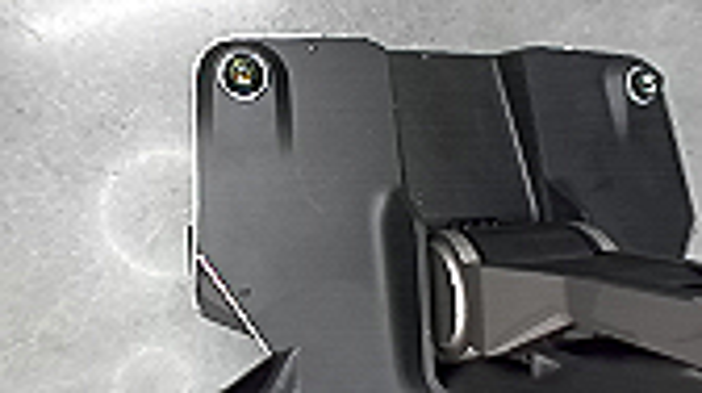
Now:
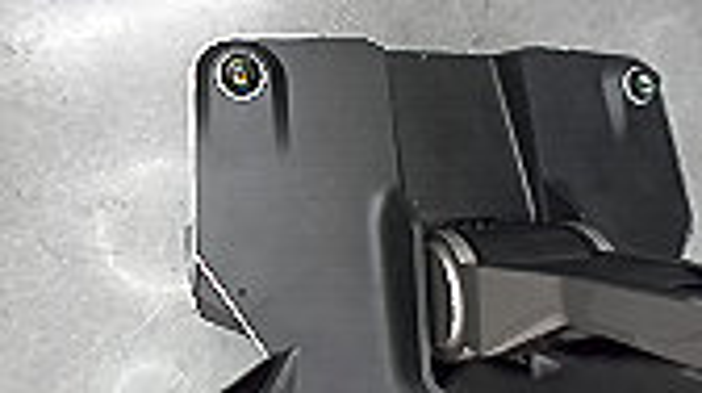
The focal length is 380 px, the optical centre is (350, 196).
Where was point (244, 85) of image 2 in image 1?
[248, 85]
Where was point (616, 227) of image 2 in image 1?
[619, 227]
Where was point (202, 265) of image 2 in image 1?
[203, 261]
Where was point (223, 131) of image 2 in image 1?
[226, 131]
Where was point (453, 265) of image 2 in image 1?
[457, 265]
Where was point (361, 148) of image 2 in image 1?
[364, 148]
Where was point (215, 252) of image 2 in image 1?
[218, 252]
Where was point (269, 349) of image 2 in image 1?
[273, 349]
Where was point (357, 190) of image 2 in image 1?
[360, 190]
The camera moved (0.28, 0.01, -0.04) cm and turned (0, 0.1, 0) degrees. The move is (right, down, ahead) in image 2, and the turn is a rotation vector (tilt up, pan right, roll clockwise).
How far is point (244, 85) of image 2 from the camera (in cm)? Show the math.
Same point in image 1: (248, 85)
Lens distortion: small
With the camera's turn undone = (248, 85) rotated by (0, -0.1, 0) degrees = (247, 85)
Shift in x = 247 − 244 = 3 px, too small to triangulate
Depth by eye ≈ 41.2 cm
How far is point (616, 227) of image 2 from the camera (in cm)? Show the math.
Same point in image 1: (619, 227)
Lens distortion: small
With the camera's turn undone = (619, 227) rotated by (0, -0.1, 0) degrees = (618, 227)
Shift in x = 618 − 616 = 2 px, too small to triangulate
Depth by eye ≈ 49.5 cm
